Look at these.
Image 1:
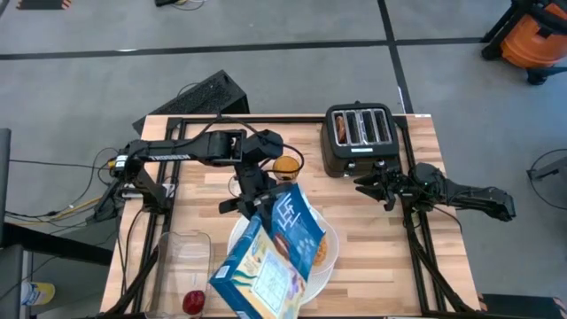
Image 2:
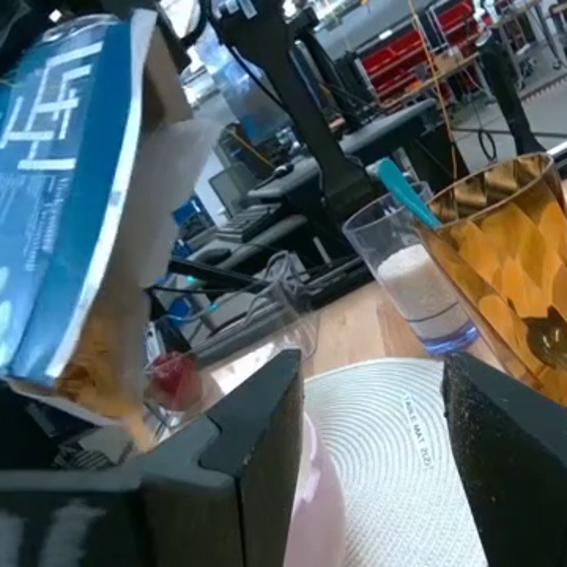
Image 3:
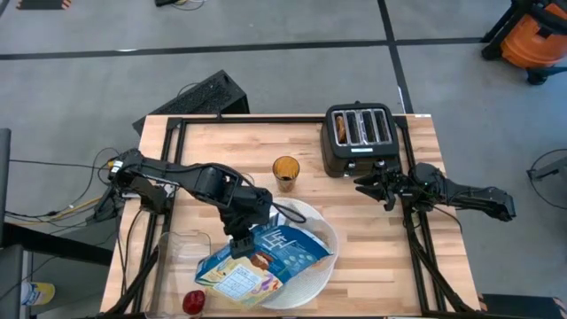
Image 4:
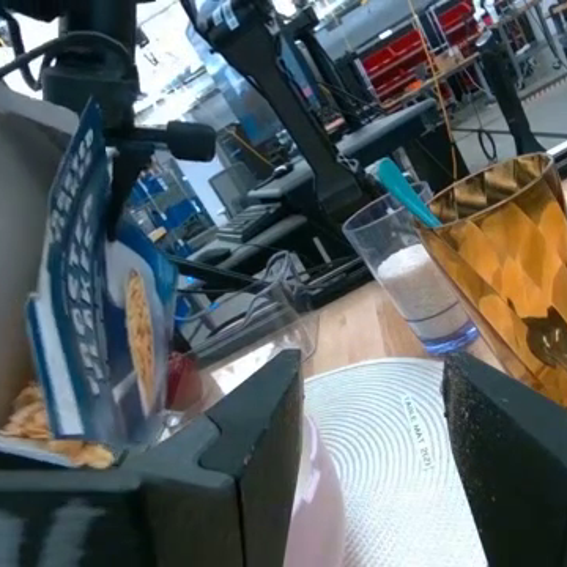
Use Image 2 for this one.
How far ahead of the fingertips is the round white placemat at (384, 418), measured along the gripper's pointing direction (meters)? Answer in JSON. {"estimate_m": 0.276}
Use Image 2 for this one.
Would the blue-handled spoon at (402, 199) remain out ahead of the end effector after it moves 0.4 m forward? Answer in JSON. {"estimate": false}
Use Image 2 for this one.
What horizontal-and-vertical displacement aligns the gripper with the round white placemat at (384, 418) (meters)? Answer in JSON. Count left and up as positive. {"left_m": -0.036, "up_m": -0.203}
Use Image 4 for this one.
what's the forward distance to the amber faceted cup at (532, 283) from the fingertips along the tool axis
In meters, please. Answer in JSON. {"estimate_m": 0.177}
